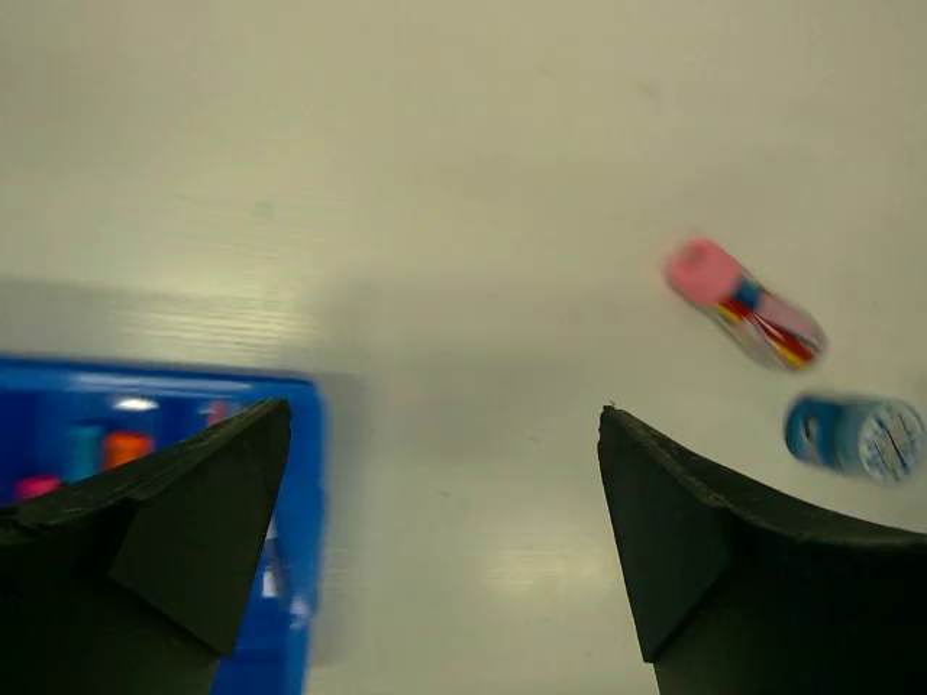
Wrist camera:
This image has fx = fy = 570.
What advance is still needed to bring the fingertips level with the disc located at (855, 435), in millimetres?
134 mm or so.
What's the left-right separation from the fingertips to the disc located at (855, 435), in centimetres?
Best guess: 29.0 cm right.
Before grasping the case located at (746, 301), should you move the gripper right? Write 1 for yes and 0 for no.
1
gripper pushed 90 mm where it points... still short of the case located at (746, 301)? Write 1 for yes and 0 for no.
1
